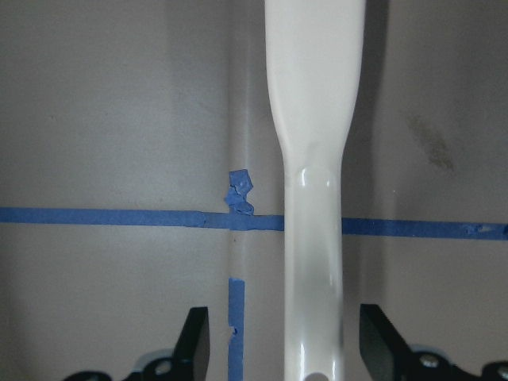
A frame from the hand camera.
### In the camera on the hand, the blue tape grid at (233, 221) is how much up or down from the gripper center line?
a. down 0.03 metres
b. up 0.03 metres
b

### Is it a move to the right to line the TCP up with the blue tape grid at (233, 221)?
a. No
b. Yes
a

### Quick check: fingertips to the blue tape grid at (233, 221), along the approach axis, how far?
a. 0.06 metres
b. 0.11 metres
a

